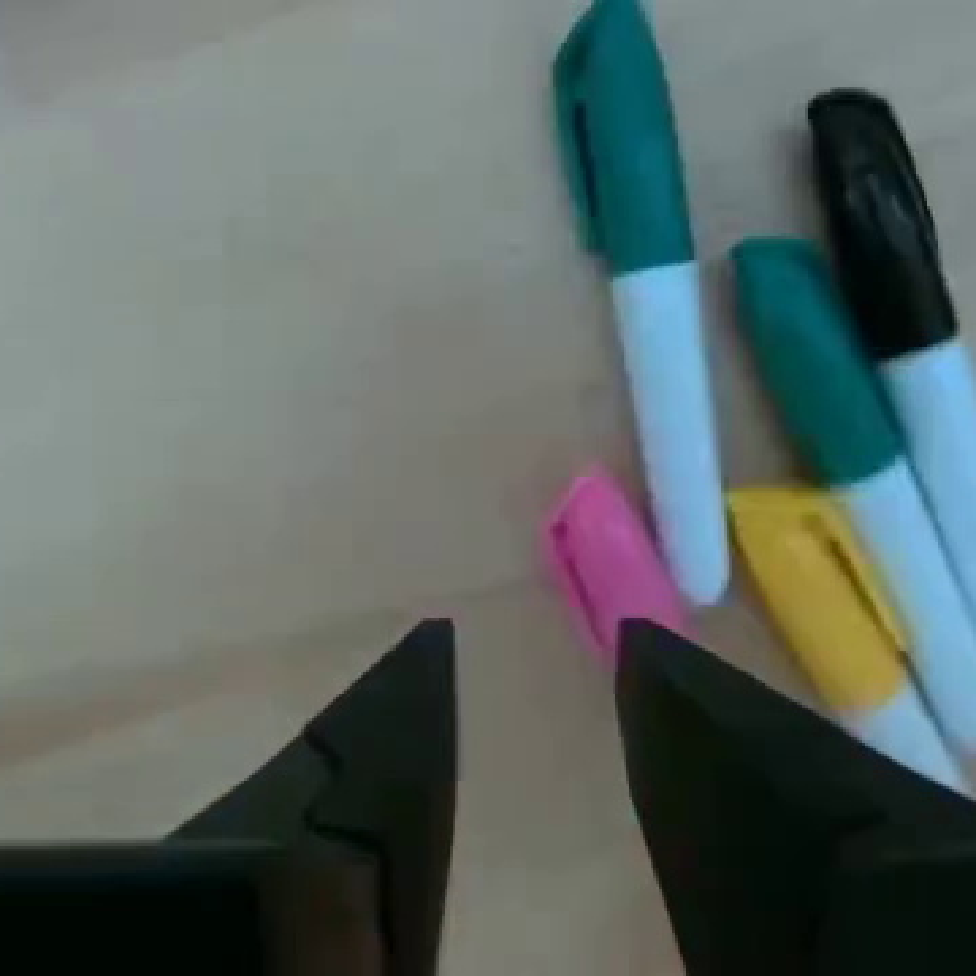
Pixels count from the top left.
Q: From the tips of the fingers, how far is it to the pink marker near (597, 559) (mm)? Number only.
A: 38
